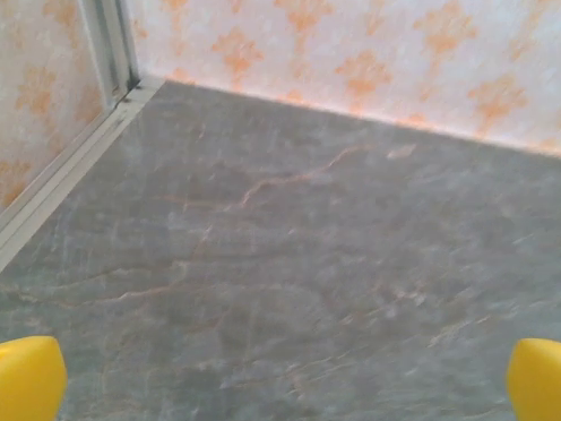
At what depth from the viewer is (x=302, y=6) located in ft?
1.456

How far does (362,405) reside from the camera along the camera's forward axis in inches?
10.72

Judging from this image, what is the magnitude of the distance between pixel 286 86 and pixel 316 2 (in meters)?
0.101

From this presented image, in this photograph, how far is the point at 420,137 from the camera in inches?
18.34

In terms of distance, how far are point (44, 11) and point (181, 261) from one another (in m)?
0.283

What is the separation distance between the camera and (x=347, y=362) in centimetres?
29.0

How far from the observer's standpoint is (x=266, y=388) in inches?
10.87

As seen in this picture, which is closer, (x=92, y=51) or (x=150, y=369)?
(x=150, y=369)

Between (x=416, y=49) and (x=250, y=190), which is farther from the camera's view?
(x=416, y=49)

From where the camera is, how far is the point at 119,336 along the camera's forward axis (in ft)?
0.965

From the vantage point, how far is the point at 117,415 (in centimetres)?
26.0

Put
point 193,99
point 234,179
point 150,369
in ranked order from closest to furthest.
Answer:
1. point 150,369
2. point 234,179
3. point 193,99

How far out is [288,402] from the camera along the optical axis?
0.271m

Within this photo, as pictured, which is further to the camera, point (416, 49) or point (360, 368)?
point (416, 49)

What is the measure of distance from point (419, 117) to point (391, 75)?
0.194ft

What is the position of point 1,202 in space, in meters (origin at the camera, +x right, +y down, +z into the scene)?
(-0.265, -0.008, 0.419)

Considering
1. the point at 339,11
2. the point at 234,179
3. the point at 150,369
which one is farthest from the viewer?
the point at 339,11

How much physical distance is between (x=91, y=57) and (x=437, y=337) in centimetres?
45.8

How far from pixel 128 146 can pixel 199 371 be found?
0.240m

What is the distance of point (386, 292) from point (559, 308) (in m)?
0.128

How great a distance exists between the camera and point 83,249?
0.341 meters

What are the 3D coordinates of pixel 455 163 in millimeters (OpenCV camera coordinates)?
(173, -47, 438)

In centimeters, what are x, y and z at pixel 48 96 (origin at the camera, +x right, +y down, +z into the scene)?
(-23.7, -11.6, 44.6)
